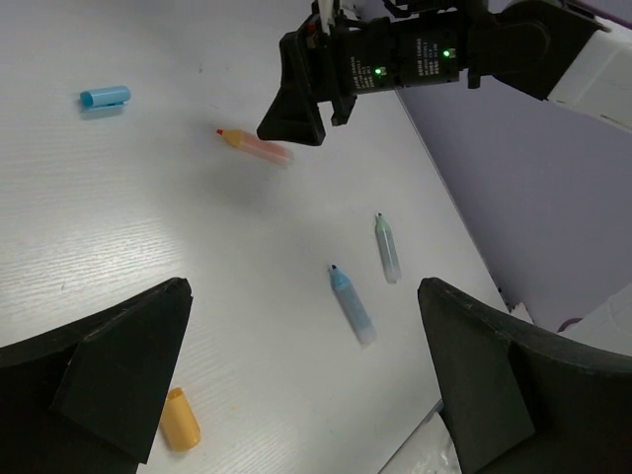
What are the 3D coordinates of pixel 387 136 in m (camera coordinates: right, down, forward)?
(0.124, -0.191, 0.696)

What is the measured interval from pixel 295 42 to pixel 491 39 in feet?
0.488

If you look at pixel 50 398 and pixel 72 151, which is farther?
pixel 72 151

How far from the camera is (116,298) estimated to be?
0.311 m

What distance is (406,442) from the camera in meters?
0.449

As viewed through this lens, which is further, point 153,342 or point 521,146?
point 521,146

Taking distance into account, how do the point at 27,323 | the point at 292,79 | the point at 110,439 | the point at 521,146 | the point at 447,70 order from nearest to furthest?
the point at 110,439 < the point at 27,323 < the point at 447,70 < the point at 292,79 < the point at 521,146

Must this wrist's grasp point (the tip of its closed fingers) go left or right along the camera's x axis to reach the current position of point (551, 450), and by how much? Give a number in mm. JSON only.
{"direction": "right", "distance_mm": 48}

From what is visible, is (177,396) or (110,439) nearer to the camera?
(110,439)

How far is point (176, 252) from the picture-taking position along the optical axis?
1.178 feet

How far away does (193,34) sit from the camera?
48.3 centimetres

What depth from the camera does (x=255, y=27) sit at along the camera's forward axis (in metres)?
0.572

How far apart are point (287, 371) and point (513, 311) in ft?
1.786

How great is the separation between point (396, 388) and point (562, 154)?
1.684ft

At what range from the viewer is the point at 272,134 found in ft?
1.304

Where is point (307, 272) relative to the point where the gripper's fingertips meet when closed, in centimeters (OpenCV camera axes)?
(-0.7, 1.8, 30.3)

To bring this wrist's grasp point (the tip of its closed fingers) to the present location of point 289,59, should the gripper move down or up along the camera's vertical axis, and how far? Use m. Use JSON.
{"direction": "up", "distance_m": 0.171}

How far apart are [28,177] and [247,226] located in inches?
7.74

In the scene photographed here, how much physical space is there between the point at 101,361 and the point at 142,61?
422 millimetres

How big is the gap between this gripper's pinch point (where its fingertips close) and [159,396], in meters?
0.062

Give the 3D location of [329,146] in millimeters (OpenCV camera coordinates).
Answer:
(16, -142, 574)

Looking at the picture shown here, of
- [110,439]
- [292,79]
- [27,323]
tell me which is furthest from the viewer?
[292,79]

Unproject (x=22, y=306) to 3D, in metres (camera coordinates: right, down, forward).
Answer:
(-0.211, 0.045, 0.271)

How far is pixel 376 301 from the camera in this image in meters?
0.508

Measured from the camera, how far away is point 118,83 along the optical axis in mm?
389

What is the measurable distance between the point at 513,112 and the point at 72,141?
70.3 cm

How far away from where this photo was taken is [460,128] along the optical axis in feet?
2.555
